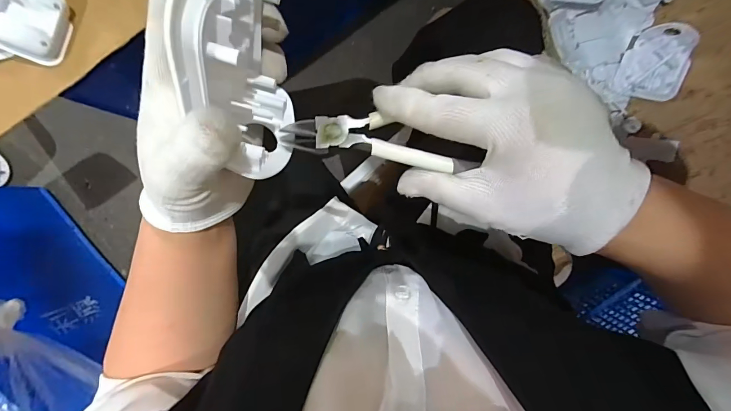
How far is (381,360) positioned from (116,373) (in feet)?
0.726

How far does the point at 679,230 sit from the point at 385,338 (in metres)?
0.176

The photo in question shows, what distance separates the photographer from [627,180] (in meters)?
0.173

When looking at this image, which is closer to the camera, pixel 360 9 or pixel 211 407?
pixel 211 407

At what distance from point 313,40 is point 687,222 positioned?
0.755m

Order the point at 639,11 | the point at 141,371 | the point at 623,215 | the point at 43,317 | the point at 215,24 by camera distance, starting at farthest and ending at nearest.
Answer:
the point at 43,317
the point at 639,11
the point at 141,371
the point at 623,215
the point at 215,24

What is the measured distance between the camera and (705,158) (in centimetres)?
54.6

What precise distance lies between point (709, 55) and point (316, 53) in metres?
0.681

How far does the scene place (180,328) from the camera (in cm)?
27.3

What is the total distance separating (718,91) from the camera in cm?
51.7

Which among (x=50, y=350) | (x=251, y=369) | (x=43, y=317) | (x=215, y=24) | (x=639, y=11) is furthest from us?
(x=43, y=317)

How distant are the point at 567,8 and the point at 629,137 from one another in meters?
0.234

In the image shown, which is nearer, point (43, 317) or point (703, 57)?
point (703, 57)

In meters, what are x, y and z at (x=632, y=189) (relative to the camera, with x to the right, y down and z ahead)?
(0.128, -0.007, 0.171)

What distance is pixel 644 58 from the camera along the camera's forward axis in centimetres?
54.2

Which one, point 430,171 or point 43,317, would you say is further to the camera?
point 43,317

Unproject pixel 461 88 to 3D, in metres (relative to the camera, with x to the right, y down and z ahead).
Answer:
(0.053, -0.065, 0.197)

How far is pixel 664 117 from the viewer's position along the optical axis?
1.907ft

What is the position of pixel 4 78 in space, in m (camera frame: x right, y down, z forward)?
(-0.518, -0.183, 0.511)

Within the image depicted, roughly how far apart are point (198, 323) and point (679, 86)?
68.7cm

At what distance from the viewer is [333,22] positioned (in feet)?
2.501

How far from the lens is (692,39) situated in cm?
50.3

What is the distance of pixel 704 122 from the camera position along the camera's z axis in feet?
1.770
